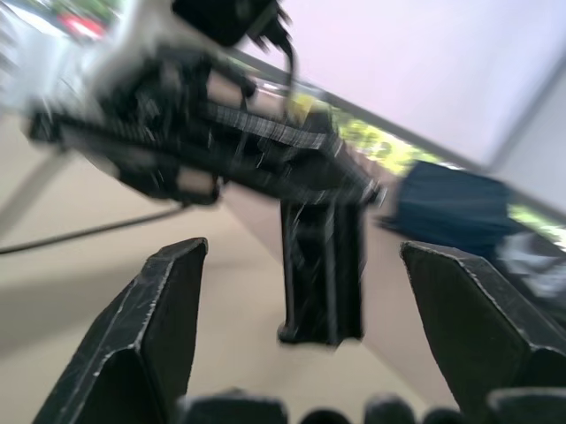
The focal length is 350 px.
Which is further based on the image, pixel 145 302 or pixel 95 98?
pixel 95 98

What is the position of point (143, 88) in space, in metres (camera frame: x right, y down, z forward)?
(-0.054, -0.044, 0.126)

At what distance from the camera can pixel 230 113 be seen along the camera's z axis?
0.113m

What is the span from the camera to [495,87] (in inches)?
26.55

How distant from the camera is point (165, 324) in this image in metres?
0.068

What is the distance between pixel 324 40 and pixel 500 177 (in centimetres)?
52.4

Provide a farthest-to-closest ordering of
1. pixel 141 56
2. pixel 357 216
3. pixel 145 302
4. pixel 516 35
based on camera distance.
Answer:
pixel 516 35
pixel 141 56
pixel 357 216
pixel 145 302

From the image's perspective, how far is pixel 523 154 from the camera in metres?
0.668

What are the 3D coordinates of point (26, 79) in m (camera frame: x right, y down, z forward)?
(-0.120, -0.057, 0.151)

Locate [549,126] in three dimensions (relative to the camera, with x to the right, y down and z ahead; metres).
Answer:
(0.485, -0.149, 0.637)

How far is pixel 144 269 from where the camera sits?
74mm

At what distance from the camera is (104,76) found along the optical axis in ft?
0.444

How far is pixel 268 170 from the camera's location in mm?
107

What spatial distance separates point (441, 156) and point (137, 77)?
74.4cm

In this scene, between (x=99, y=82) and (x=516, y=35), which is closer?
(x=99, y=82)

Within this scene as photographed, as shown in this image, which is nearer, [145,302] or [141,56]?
[145,302]

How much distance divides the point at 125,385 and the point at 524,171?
2.600ft

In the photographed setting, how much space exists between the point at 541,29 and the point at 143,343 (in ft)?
2.662

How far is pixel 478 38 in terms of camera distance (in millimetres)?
673

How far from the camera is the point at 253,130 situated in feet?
0.360

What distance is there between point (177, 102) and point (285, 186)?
0.050 m

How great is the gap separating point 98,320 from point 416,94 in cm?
81.5

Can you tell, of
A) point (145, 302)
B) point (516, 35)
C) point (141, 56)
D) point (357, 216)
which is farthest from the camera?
point (516, 35)
